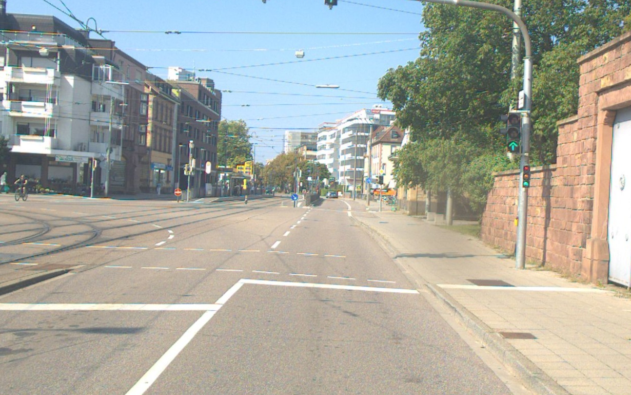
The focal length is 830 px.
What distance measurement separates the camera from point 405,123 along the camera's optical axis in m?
32.0

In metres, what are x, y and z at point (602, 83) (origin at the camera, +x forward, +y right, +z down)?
(14.14, 4.98, -1.87)

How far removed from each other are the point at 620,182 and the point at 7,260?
11267mm

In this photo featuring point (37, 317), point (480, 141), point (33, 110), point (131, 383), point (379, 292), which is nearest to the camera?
point (131, 383)

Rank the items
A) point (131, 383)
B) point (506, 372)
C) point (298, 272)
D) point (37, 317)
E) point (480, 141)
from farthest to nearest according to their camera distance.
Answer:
1. point (480, 141)
2. point (298, 272)
3. point (37, 317)
4. point (506, 372)
5. point (131, 383)

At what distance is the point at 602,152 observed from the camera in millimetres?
14249

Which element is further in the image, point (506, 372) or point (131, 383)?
point (506, 372)

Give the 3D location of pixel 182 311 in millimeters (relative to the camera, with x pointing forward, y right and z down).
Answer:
(10139, -1609, 1308)

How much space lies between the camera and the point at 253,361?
737cm

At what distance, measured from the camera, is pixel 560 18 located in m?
25.7

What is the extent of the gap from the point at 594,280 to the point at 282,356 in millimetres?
8361

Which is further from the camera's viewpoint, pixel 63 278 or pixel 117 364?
pixel 63 278

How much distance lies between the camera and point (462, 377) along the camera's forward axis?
7012 millimetres

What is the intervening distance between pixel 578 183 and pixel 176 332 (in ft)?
30.5

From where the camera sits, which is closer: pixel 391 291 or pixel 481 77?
pixel 391 291

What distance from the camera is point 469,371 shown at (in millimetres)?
7134

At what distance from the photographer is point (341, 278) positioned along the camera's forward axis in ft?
48.1

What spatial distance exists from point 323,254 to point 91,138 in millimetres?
63954

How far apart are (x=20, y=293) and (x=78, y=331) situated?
3122mm

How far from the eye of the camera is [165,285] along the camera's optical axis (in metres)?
12.7

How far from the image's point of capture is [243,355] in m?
7.56

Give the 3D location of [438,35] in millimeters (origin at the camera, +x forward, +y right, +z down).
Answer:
(27372, 4115, -5124)

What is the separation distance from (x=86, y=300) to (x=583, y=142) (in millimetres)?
9207
